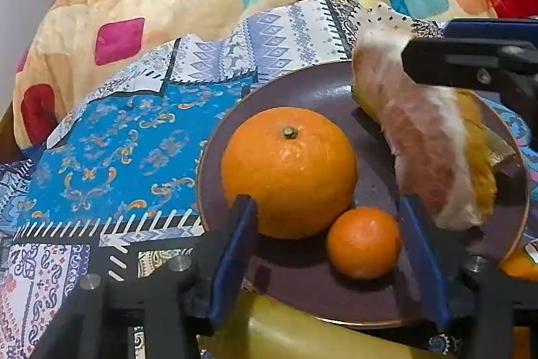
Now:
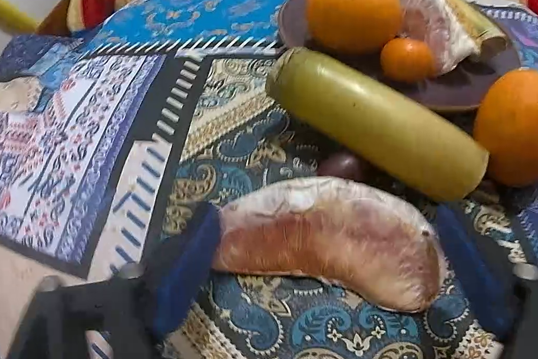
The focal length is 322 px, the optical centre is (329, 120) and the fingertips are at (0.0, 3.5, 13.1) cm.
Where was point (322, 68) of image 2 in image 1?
[252, 320]
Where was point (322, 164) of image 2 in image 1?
out of view
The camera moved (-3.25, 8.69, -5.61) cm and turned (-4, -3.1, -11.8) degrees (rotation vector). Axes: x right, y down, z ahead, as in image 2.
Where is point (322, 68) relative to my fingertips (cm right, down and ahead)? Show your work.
Same point in image 1: (252, 320)
Lens distortion: too large to triangulate
Estimated depth ≈ 15.6 cm
Right of the camera = (x - centre x) · depth / focal length = (322 - 329) · 15.6 / 322 = -0.3 cm
Down from the camera = (y - centre y) · depth / focal length = (68 - 120) · 15.6 / 322 = -2.5 cm
Offset = (right, down, depth) - fingertips = (-0.3, -2.5, 15.6) - (0.0, 3.5, 13.1) = (-0.3, -6.0, 2.5) cm
Between the fingers? no
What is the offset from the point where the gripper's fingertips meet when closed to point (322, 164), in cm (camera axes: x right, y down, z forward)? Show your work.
Same point in image 1: out of view, so can't triangulate
Estimated depth ≈ 15.5 cm
Right of the camera = (x - centre x) · depth / focal length = (322 - 329) · 15.5 / 322 = -0.3 cm
Down from the camera = (y - centre y) · depth / focal length = (164 - 120) · 15.5 / 322 = 2.1 cm
Offset = (right, down, depth) - fingertips = (-0.3, 2.1, 15.5) - (0.0, 3.5, 13.1) = (-0.3, -1.4, 2.4) cm
Between the fingers? no
